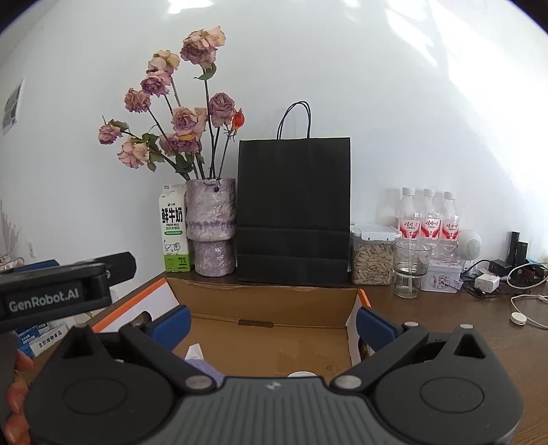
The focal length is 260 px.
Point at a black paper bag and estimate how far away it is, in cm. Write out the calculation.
Position in the image: (295, 209)
Opposite edges: (237, 191), (349, 194)
Apparent size = √((349 - 237)² + (194 - 191)²) = 112 px
True size ≈ 24.9 cm
Depth = focal length × true size / apparent size = 260 × 24.9 / 112 = 57.8 cm
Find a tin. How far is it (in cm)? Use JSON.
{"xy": [442, 279], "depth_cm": 49.0}
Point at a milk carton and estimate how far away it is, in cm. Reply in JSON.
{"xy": [173, 233], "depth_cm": 63.9}
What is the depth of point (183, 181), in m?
0.704
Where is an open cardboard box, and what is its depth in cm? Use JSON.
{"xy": [274, 308], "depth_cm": 40.1}
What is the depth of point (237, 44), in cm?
56.9
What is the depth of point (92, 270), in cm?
10.6
